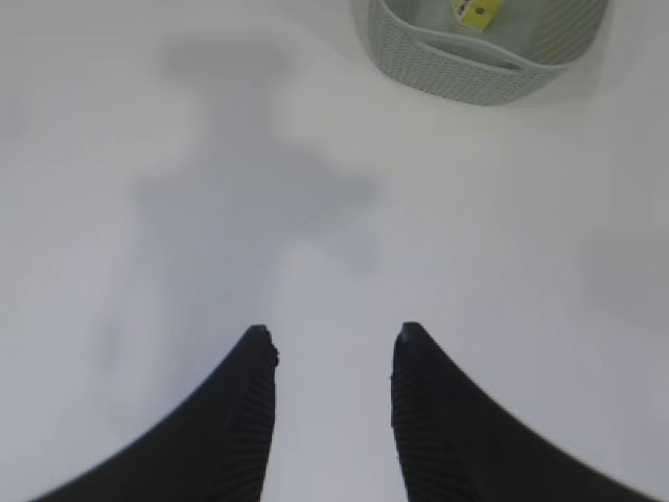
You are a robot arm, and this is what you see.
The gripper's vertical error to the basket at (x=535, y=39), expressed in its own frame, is 0.04 metres up.
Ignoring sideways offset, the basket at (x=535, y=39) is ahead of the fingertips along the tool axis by 0.33 metres.
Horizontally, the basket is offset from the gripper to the right.
